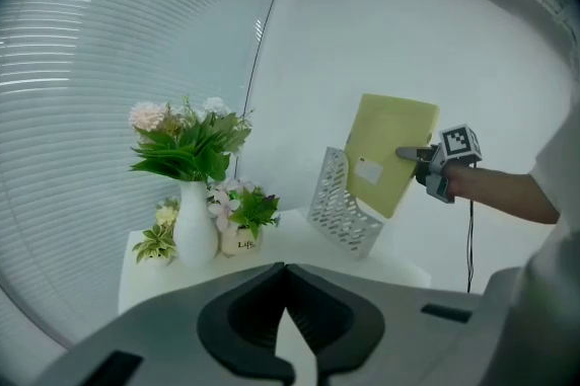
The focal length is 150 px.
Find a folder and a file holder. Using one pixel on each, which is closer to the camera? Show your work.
Folder: at (386, 163), depth ≈ 37.8 cm
File holder: at (345, 207), depth ≈ 48.8 cm
Comparison: 37.8 < 48.8
Closer: folder
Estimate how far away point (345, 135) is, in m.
0.82
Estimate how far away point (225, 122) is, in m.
0.26
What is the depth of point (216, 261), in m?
0.33
